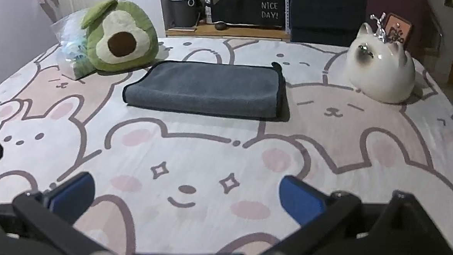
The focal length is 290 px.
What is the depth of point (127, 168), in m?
0.42
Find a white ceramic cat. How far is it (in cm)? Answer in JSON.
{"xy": [379, 68], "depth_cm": 45.5}
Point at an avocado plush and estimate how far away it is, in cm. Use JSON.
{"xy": [122, 40], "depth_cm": 67.2}
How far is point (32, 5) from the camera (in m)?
1.17
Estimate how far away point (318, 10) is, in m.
1.20
